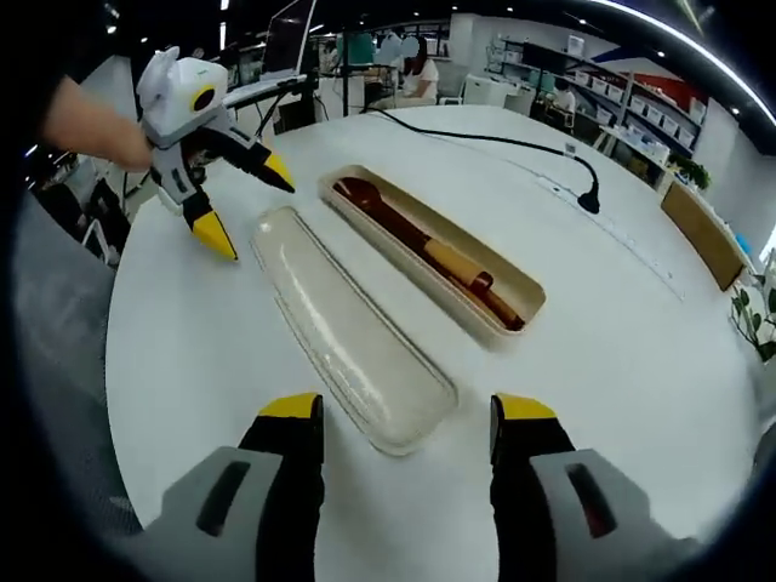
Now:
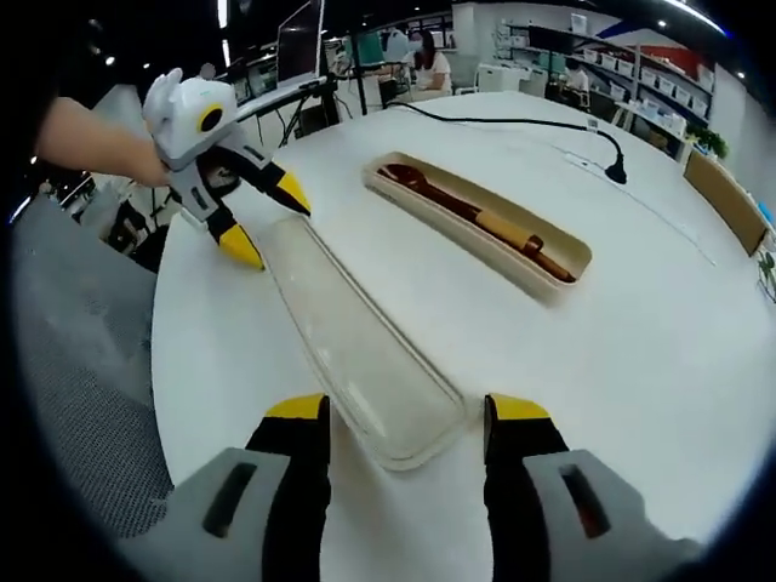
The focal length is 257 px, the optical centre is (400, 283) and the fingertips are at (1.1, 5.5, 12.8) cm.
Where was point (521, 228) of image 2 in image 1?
[473, 261]
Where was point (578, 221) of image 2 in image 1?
[540, 251]
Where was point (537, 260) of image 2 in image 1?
[485, 298]
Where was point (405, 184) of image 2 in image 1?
[356, 204]
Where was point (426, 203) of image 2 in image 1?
[373, 225]
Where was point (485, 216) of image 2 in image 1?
[435, 245]
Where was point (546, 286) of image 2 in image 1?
[488, 331]
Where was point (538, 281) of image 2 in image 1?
[481, 325]
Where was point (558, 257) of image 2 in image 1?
[508, 296]
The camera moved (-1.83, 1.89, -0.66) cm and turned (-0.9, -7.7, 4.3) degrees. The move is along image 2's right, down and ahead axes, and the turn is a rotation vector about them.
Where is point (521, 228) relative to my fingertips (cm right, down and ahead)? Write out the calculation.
Same point in image 1: (473, 261)
Lens distortion: too large to triangulate
Depth ≈ 17.2 cm
Right of the camera ≈ 9.0 cm
Down from the camera ≈ -4.1 cm
Offset = (right, down, depth) - fingertips = (9.0, -4.1, 17.2) - (1.1, 5.5, 12.8) = (7.9, -9.6, 4.4) cm
Between the fingers? no
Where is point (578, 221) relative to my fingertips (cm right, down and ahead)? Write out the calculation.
Same point in image 1: (540, 251)
Lens distortion: too large to triangulate
Depth ≈ 20.3 cm
Right of the camera ≈ 17.5 cm
Down from the camera ≈ -6.1 cm
Offset = (right, down, depth) - fingertips = (17.5, -6.1, 20.3) - (1.1, 5.5, 12.8) = (16.4, -11.6, 7.5) cm
Between the fingers? no
